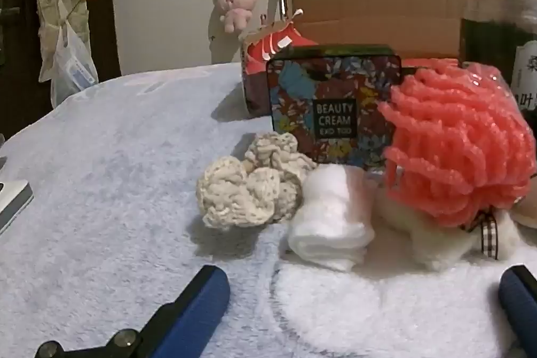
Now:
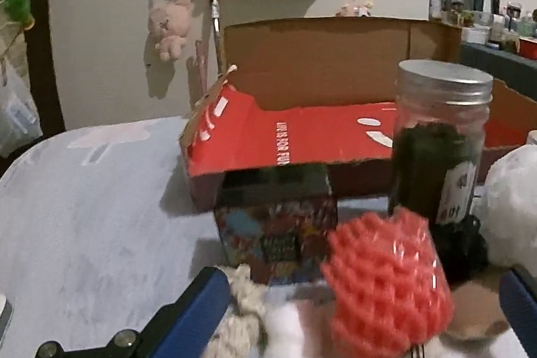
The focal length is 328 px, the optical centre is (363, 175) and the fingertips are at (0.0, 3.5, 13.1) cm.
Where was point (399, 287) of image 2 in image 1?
[473, 106]
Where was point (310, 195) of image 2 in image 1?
[372, 54]
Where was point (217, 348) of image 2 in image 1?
[237, 195]
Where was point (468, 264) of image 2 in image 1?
out of view
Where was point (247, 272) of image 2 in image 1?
[294, 144]
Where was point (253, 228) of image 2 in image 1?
[306, 89]
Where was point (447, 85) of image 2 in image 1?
out of view
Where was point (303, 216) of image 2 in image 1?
[363, 77]
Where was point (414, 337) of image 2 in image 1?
[491, 166]
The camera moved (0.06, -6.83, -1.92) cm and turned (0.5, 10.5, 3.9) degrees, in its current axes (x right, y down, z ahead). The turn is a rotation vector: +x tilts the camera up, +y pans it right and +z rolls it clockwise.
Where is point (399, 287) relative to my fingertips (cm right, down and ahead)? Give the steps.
Same point in image 1: (473, 106)
Lens distortion: small
With the camera's turn undone = (473, 106) rotated by (-0.5, -10.5, -3.9) degrees = (405, 107)
Parallax in y = 107 − 287 = -180 px
Pixels from centre = 107 − 175 = -68 px
Depth = (focal length × move down − pixels from centre × move ahead) / parallax = (328 × (-6.83) − (-68) × (-1.92)) / (-180) = (-2240.24 − 130.56) / (-180) = -2370.8 / (-180) = 13.2 cm
Right of the camera ≈ 1.5 cm
Down from the camera ≈ 4.7 cm
From the fingertips = (right, down, depth) − fingertips = (1.5, 4.7, 13.2) − (0.0, 3.5, 13.1) = (1.5, 1.2, 0.1) cm
Between the fingers? maybe
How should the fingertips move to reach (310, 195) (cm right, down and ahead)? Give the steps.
Same point in image 1: (372, 54)
Lens distortion: small
With the camera's turn undone = (372, 54) rotated by (-0.5, -10.5, -3.9) degrees = (303, 57)
Parallax in y = 57 − 195 = -138 px
Pixels from centre = 57 − 175 = -118 px
Depth = (focal length × move down − pixels from centre × move ahead) / parallax = (328 × (-6.83) − (-118) × (-1.92)) / (-138) = (-2240.24 − 226.56) / (-138) = -2466.8 / (-138) = 17.9 cm
Right of the camera = (x − centre x) × depth / focal length = (310 − 363) × 17.9 / 328 = -2.9 cm
Down from the camera = (y − centre y) × depth / focal length = (195 − 175) × 17.9 / 328 = 1.1 cm
From the fingertips = (right, down, depth) − fingertips = (-2.9, 1.1, 17.9) − (0.0, 3.5, 13.1) = (-2.9, -2.4, 4.8) cm
Between the fingers? no
